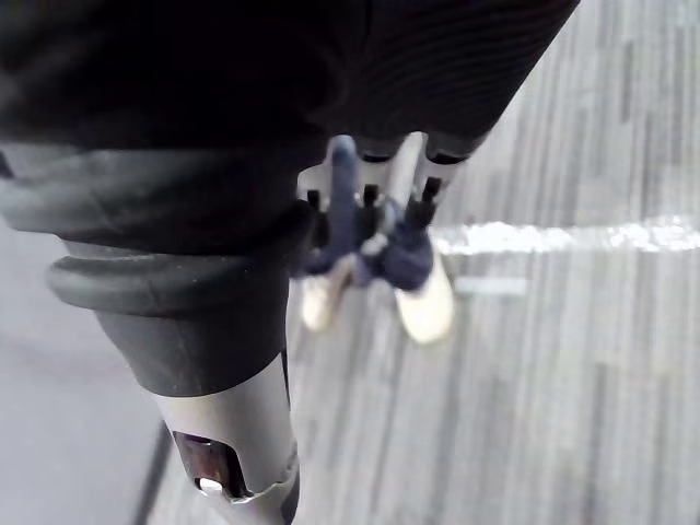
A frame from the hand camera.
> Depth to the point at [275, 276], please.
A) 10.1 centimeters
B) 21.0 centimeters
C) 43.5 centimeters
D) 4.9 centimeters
A
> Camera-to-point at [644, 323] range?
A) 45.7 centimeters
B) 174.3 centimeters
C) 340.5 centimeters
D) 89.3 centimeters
A
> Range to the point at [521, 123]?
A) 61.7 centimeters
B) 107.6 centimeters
A
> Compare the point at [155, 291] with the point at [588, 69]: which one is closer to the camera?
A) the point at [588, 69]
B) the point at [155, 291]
B
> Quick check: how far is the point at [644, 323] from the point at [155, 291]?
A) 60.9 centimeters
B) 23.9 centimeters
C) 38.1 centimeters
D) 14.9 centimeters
A
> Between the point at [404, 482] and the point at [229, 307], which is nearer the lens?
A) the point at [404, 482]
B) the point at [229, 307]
B
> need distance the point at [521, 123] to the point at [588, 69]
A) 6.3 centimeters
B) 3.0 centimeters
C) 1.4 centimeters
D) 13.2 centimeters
D
